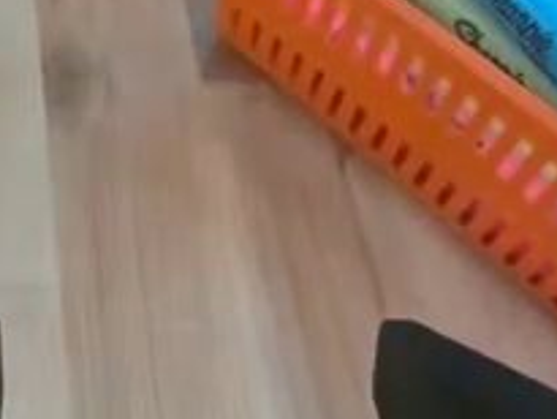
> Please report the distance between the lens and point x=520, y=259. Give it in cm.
~22.3cm
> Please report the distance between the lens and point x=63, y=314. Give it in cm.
~19.3cm
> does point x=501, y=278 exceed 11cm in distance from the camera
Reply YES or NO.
YES
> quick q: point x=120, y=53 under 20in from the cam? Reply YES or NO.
YES
